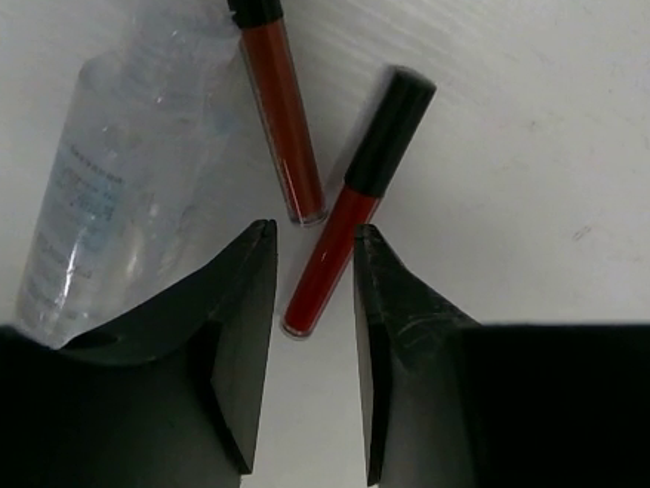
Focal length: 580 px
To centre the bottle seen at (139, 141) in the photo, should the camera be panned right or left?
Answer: left
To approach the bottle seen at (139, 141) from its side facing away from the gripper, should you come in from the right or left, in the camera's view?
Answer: left
